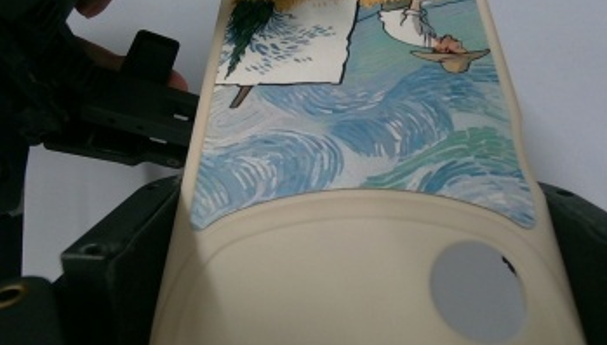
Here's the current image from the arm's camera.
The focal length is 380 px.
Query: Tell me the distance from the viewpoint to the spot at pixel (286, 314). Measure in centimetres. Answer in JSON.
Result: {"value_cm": 6.7}
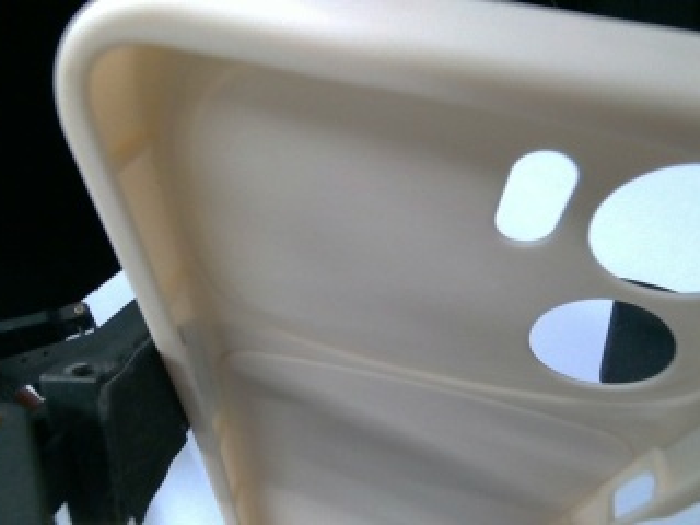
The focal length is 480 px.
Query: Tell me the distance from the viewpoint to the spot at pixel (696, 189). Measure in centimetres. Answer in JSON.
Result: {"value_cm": 26.9}
